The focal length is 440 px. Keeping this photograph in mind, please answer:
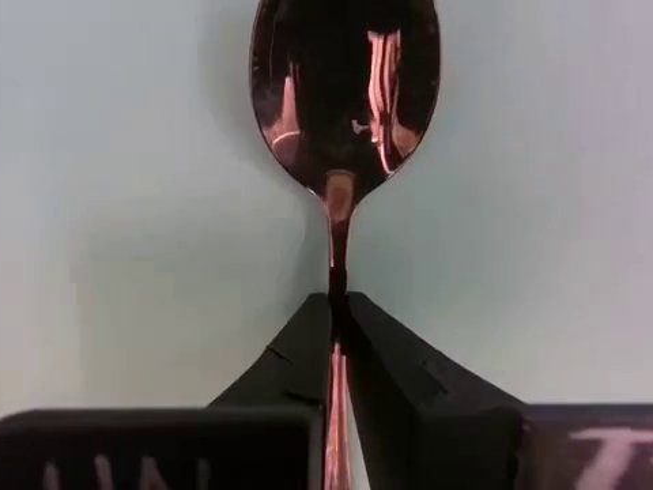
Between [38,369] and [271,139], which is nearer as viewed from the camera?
[271,139]

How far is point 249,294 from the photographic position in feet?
0.382

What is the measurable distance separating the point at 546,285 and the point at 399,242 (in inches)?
1.54

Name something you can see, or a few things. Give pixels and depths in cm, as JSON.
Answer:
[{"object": "dark spoon", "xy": [344, 82], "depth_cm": 9.7}]

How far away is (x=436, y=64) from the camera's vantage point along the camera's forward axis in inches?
3.89

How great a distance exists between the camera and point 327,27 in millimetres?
94

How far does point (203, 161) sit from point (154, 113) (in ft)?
0.054

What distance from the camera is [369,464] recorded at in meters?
0.083

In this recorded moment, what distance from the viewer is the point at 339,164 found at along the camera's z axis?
10.1 cm

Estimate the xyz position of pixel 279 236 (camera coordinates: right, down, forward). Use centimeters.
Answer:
(-1.2, -0.2, 11.3)

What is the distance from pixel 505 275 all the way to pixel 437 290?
0.057 ft

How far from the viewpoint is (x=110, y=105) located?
106 mm

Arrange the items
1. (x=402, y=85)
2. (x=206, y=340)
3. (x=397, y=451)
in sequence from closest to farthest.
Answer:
(x=397, y=451) → (x=402, y=85) → (x=206, y=340)

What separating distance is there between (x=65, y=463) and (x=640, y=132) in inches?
5.01

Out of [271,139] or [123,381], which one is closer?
[271,139]

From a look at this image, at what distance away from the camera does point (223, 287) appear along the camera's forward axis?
11.6 cm

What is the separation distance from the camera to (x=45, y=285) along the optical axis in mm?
116

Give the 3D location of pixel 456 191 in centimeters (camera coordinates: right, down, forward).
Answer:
(3.2, -1.3, 11.0)
